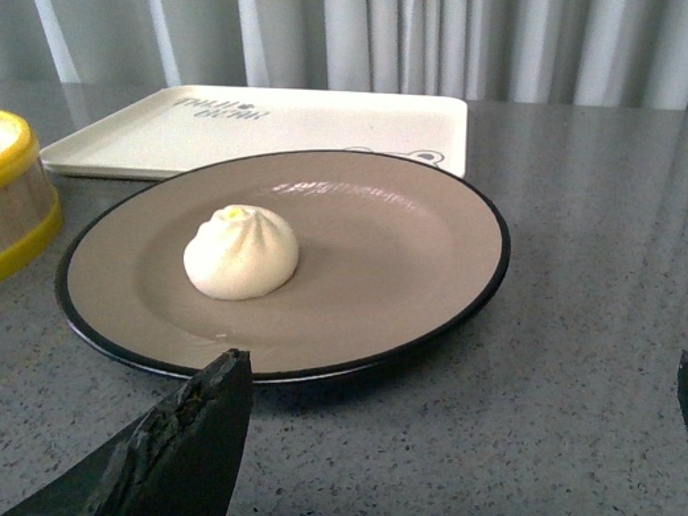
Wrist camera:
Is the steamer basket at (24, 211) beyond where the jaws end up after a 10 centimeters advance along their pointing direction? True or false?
true
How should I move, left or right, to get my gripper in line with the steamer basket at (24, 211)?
Going by the photo, left.
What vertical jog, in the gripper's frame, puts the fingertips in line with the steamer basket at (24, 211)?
It's 7.6 centimeters down in the gripper's frame.
